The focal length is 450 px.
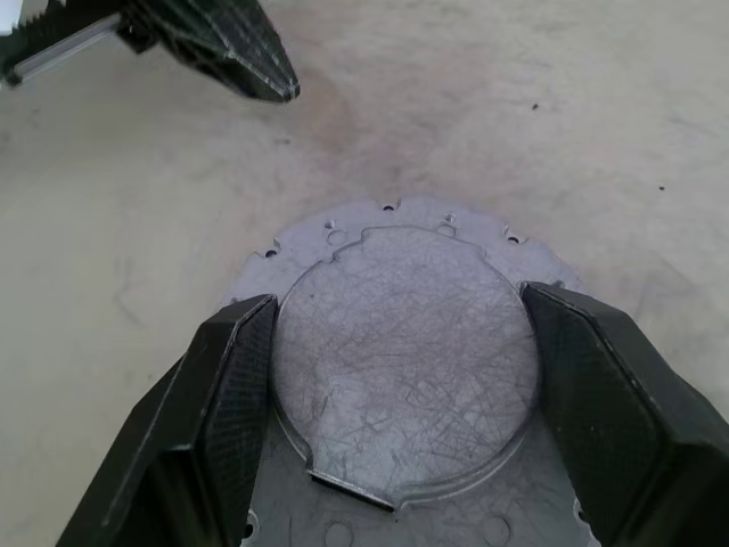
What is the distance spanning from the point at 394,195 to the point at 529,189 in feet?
0.153

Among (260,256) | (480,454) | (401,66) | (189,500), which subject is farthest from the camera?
(401,66)

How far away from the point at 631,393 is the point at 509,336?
1.30 inches

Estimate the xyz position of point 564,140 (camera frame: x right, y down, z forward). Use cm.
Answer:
(7.6, -4.9, 16.6)

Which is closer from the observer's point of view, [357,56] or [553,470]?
[553,470]

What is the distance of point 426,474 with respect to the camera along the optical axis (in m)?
0.080

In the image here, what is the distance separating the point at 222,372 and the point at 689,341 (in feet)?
0.407

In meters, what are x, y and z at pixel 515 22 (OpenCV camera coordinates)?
(0.075, -0.121, 0.213)

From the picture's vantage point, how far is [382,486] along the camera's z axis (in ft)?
0.258

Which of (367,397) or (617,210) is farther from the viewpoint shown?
(617,210)

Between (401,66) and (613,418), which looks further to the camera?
(401,66)

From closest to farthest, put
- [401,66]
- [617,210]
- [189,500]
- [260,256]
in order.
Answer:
[189,500]
[260,256]
[617,210]
[401,66]

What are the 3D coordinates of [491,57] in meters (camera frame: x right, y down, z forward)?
(0.059, -0.097, 0.199)

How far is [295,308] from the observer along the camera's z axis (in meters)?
0.100

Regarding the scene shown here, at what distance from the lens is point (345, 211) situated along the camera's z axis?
0.381ft

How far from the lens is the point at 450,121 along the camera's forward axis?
17.6 centimetres

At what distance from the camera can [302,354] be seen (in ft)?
0.308

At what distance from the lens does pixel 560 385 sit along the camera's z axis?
0.082m

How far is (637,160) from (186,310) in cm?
16.2

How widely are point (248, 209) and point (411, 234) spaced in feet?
0.234

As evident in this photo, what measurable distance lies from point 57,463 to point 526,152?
0.175 metres

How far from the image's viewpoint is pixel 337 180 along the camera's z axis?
162 mm

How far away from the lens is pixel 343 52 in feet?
0.670
